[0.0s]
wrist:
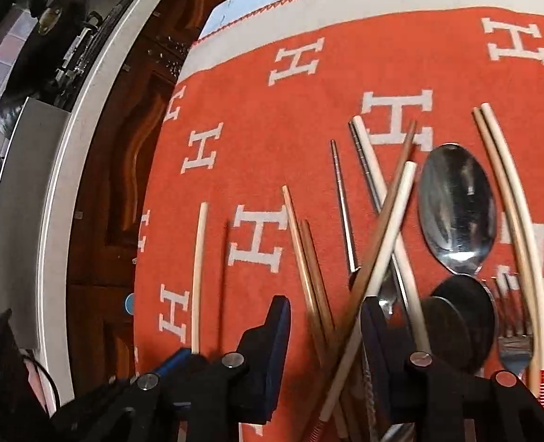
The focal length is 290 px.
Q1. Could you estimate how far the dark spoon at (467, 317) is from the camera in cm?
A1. 9.8 centimeters

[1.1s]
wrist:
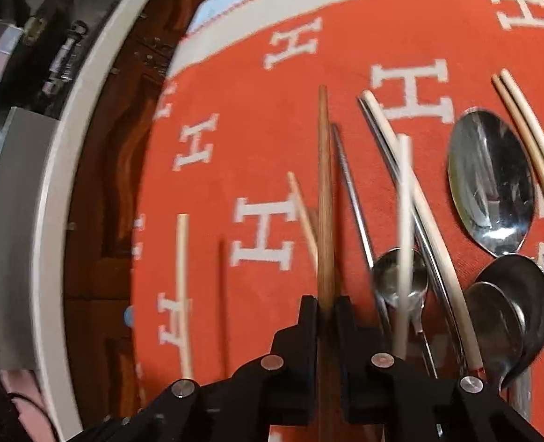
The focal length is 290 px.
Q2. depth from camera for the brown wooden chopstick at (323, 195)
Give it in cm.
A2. 13.4 centimeters

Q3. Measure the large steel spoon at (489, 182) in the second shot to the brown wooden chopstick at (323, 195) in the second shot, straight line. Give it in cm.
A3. 7.7 centimeters

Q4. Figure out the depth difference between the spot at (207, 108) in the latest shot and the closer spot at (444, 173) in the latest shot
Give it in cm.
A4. 11.8 centimeters

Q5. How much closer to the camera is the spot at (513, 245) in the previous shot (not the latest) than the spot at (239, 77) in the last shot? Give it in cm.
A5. 11.7 centimeters

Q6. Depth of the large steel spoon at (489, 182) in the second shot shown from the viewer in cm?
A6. 9.4 centimeters

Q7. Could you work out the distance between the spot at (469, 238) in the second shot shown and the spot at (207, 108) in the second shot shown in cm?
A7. 22.4 centimeters

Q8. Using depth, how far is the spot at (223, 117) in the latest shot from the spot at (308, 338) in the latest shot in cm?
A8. 18.8 centimeters

